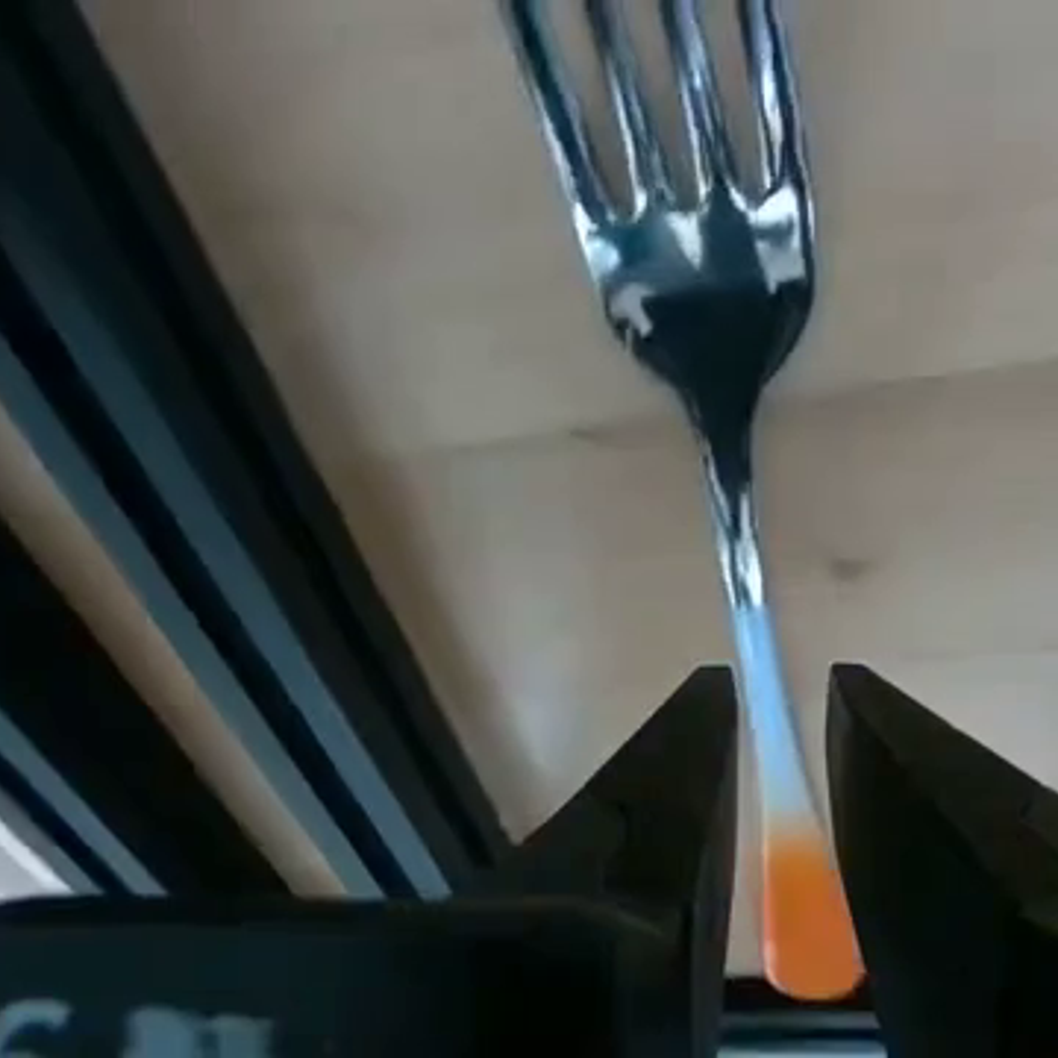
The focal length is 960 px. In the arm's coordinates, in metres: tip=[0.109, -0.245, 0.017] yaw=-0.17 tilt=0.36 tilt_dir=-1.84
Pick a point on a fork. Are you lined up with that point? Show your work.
Fork: pixel (709, 265)
Spot straight below the gripper: (753, 534)
Offset right in the picture ≈ -0.007 m
Offset up in the picture ≈ 0.039 m
Picture right, in the arm's axes = (cos(yaw), sin(yaw)) = (cos(-0.17), sin(-0.17)) = (0.986, -0.169)
Picture up, in the arm's axes = (-sin(yaw), cos(yaw)) = (0.169, 0.986)
Move = offset right × picture right + offset up × picture up = -0.007 × (0.986, -0.169) + 0.039 × (0.169, 0.986) = (0.000, 0.040) m
New position = tip + move = (0.109, -0.245) + (0.000, 0.040) = (0.109, -0.205) m
Distance to move = √(0.000² + 0.040²) = 0.040 m
Lined up (within 0.02 m)? 0.040 ≥ 0.02, so no
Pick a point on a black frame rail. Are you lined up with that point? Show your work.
Black frame rail: pixel (166, 589)
Spot straight below the gripper: (753, 534)
Offset right in the picture ≈ -0.082 m
Offset up in the picture ≈ -0.006 m
Picture right, in the arm's axes = (cos(yaw), sin(yaw)) = (cos(-0.17), sin(-0.17)) = (0.986, -0.169)
Picture up, in the arm's axes = (-sin(yaw), cos(yaw)) = (0.169, 0.986)
Move = offset right × picture right + offset up × picture up = -0.082 × (0.986, -0.169) + (-0.006) × (0.169, 0.986) = (-0.082, 0.008) m
New position = tip + move = (0.109, -0.245) + (-0.082, 0.008) = (0.027, -0.237) m
Distance to move = √((-0.082)² + 0.008²) = 0.082 m
Lined up (within 0.02 m)? 0.082 ≥ 0.02, so no
